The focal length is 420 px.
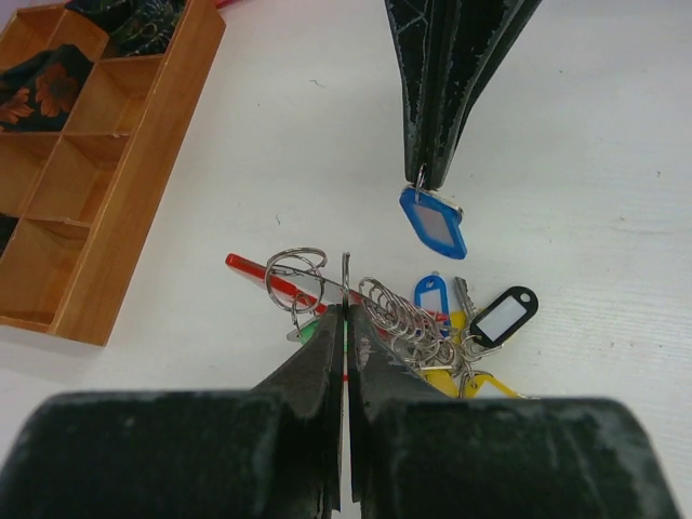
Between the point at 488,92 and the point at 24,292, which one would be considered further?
the point at 24,292

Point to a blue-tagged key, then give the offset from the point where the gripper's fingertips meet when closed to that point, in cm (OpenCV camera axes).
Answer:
(436, 224), offset (3.2, -3.1, 0.2)

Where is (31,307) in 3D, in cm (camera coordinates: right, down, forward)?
(-27.6, 4.2, 35.9)

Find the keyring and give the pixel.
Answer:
[346, 270]

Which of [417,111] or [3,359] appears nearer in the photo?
[417,111]

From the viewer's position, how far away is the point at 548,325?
0.254m

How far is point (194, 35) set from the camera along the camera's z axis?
0.396 meters

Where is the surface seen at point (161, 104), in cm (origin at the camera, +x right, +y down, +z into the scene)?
(-16.7, -13.5, 36.6)

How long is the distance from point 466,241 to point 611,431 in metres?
0.263

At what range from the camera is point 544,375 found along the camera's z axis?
0.246 m

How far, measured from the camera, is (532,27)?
33.6 cm

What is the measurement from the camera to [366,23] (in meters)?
0.388

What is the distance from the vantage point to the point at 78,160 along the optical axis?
388 mm

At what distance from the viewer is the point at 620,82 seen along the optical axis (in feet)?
0.979

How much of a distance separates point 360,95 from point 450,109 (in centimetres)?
26.2

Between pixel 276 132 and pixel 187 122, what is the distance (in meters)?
0.097

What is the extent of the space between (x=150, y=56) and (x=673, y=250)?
0.435 meters

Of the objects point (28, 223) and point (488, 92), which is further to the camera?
point (28, 223)

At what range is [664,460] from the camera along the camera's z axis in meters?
0.217
